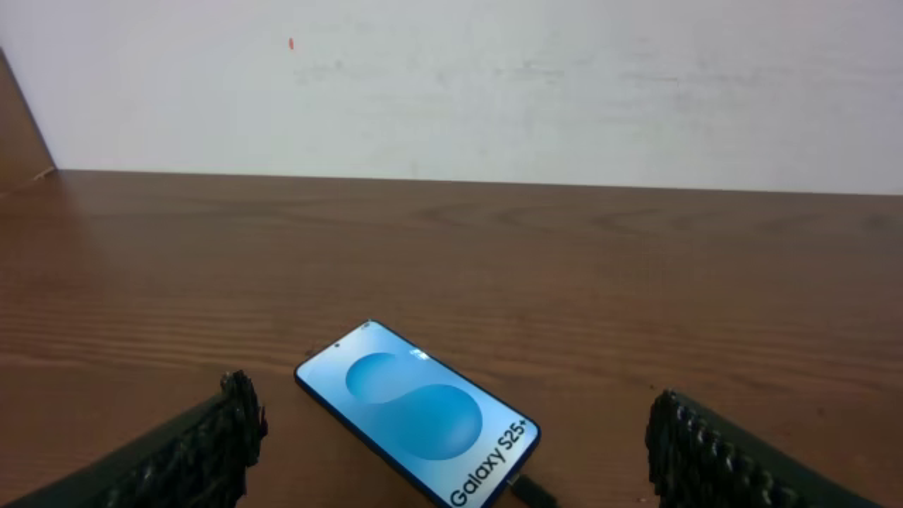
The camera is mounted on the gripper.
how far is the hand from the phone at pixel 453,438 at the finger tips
18.9 centimetres
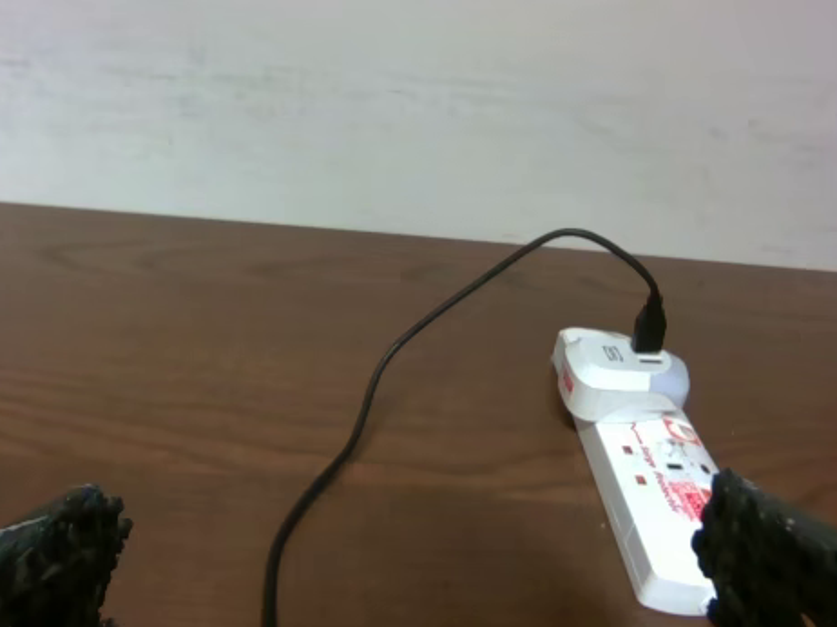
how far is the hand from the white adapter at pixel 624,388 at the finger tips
26.2 centimetres
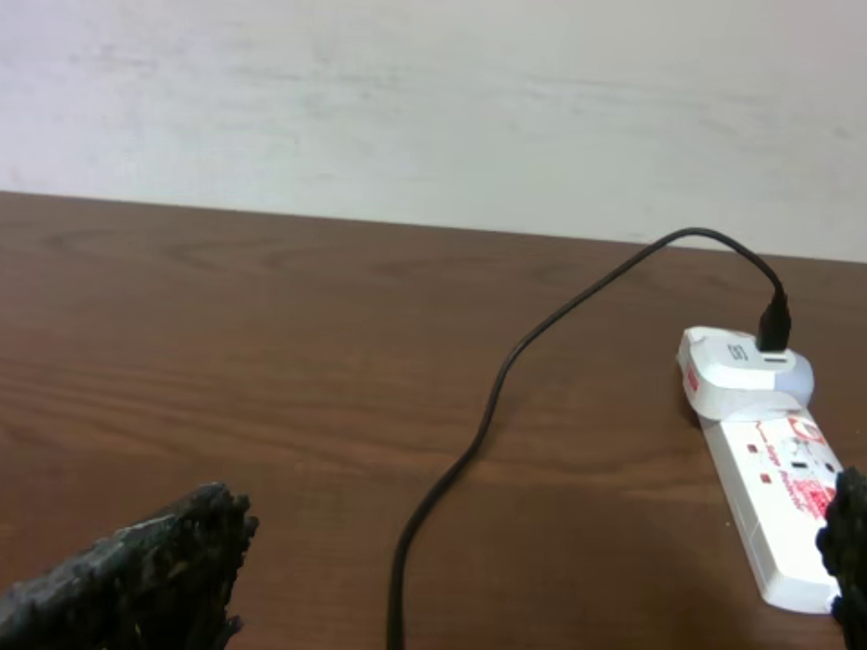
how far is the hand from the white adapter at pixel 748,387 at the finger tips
26.2 centimetres
